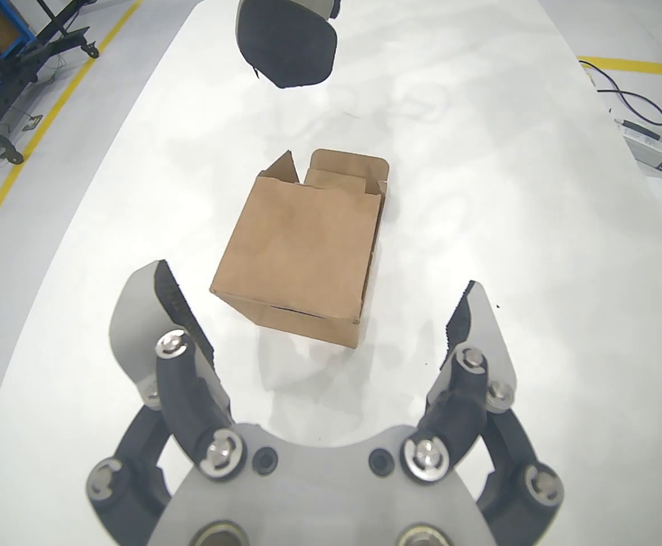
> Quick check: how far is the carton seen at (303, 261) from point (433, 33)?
0.429 meters
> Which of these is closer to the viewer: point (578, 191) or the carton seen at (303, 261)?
the carton seen at (303, 261)
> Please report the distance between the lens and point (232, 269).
0.148 meters
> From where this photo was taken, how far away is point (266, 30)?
0.117 meters
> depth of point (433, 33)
0.364 meters
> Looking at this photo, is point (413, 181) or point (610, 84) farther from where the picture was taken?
point (610, 84)
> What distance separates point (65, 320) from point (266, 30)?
0.279 meters
